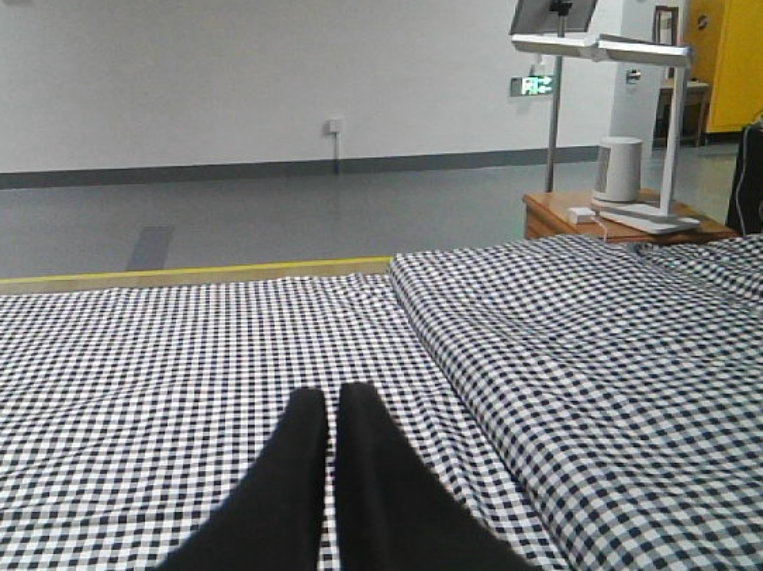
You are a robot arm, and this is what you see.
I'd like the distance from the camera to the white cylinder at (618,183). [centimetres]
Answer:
It's 197.3 cm away.
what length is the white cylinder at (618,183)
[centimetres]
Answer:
18.1 cm end to end.
